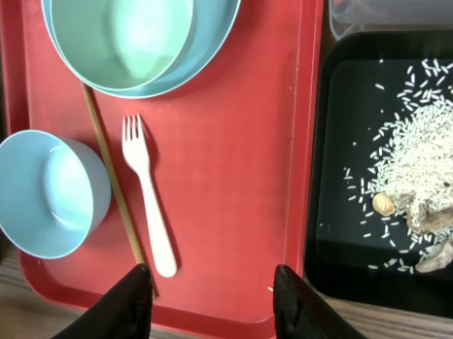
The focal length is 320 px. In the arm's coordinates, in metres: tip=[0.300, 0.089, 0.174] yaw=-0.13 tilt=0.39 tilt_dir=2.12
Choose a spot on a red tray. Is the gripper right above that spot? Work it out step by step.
Red tray: at (230, 125)
Going straight down, the gripper lands at: (265, 177)
Offset right in the picture: about -0.031 m
Offset up in the picture: about 0.043 m
Picture right, in the arm's axes = (cos(yaw), sin(yaw)) = (cos(-0.13), sin(-0.13)) = (0.992, -0.130)
Picture up, in the arm's axes = (-sin(yaw), cos(yaw)) = (0.130, 0.992)
Move = offset right * picture right + offset up * picture up = -0.031 * (0.992, -0.130) + 0.043 * (0.130, 0.992) = (-0.025, 0.047) m
Target = tip + move = (0.300, 0.089) + (-0.025, 0.047) = (0.275, 0.136) m
Distance to move = sqrt((-0.025)^2 + 0.047^2) = 0.053 m
Lined up (within 0.02 m)? 0.053 >= 0.02, so no
